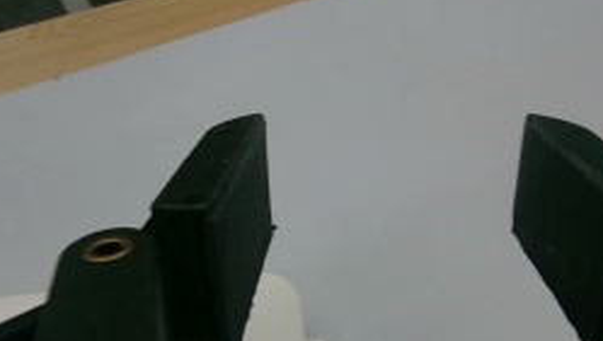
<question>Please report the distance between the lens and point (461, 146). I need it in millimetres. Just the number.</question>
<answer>333</answer>
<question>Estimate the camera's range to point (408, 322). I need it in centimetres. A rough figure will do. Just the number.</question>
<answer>25</answer>
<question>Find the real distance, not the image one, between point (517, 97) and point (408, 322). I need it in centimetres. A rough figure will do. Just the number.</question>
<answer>20</answer>
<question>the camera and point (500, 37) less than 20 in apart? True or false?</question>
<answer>True.</answer>
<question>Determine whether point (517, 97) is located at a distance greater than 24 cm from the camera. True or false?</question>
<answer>True.</answer>
